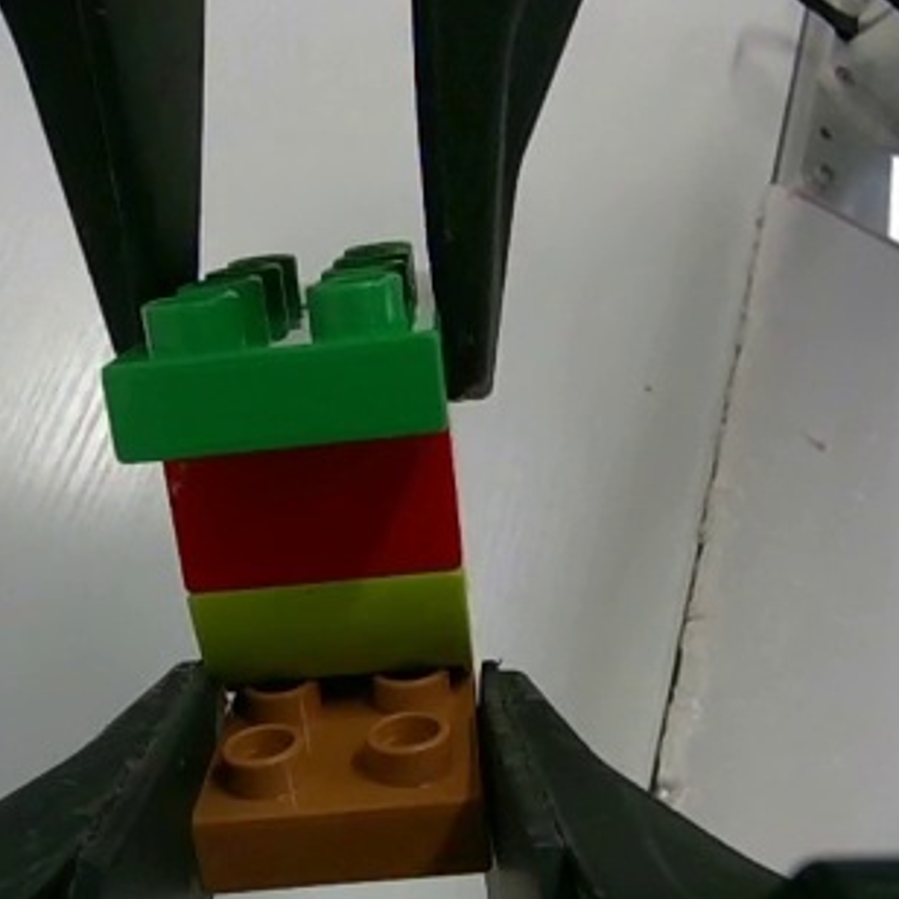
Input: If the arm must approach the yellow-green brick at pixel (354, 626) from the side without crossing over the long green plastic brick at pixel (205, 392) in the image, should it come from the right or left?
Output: right
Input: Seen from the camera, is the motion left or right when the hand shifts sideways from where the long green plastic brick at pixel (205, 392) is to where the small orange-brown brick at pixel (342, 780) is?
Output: right
